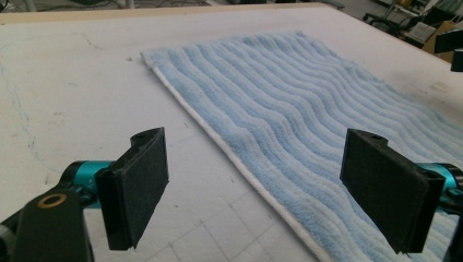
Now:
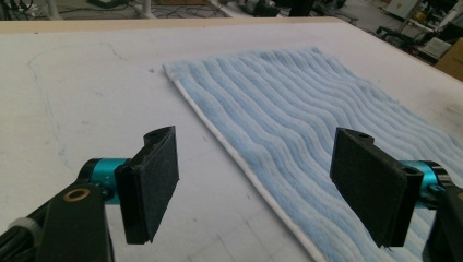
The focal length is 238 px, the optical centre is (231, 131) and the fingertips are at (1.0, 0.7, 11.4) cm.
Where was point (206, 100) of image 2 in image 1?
[187, 86]
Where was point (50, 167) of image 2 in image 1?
[19, 161]
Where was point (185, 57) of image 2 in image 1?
[164, 44]
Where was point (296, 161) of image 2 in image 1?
[281, 142]
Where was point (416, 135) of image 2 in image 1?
[402, 113]
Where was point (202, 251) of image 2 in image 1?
[184, 237]
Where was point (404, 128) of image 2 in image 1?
[390, 106]
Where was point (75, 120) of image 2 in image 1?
[47, 112]
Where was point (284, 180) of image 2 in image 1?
[269, 162]
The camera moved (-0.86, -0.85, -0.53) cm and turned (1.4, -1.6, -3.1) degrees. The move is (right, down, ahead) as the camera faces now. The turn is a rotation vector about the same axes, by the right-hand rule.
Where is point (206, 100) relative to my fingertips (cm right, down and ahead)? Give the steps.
Same point in image 1: (187, 86)
Lens distortion: small
Corrected for the turn = (187, 86) rotated by (-1.4, 1.6, 3.1) degrees = (196, 90)
Disparity in x = 196 − 206 = -10 px
Pixels from centre = 196 − 231 = -35 px
Depth = (focal length × move right − pixels from centre × move ahead) ÷ disparity = (238 × (-0.86) − (-35) × (-0.53)) ÷ (-10) = (-204.68 − 18.55) ÷ (-10) = -223.23 ÷ (-10) = 22.3 cm
Right of the camera = (x − centre x) × depth ÷ focal length = (206 − 231) × 22.3 ÷ 238 = -2.3 cm
Down from the camera = (y − centre y) × depth ÷ focal length = (100 − 131) × 22.3 ÷ 238 = -2.9 cm
From the fingertips = (right, down, depth) − fingertips = (-2.3, -2.9, 22.3) − (1.0, 0.7, 11.4) = (-3.3, -3.6, 10.9) cm
Between the fingers? no
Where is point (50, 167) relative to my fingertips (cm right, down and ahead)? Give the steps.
Same point in image 1: (19, 161)
Lens distortion: small
Corrected for the turn = (19, 161) rotated by (-1.4, 1.6, 3.1) degrees = (29, 155)
Disparity in x = 29 − 50 = -21 px
Pixels from centre = 29 − 231 = -202 px
Depth = (focal length × move right − pixels from centre × move ahead) ÷ disparity = (238 × (-0.86) − (-202) × (-0.53)) ÷ (-21) = (-204.68 − 107.06) ÷ (-21) = -311.74 ÷ (-21) = 14.8 cm
Right of the camera ≈ -11.4 cm
Down from the camera ≈ 2.3 cm
From the fingertips = (right, down, depth) − fingertips = (-11.4, 2.3, 14.8) − (1.0, 0.7, 11.4) = (-12.4, 1.6, 3.4) cm
Between the fingers? no
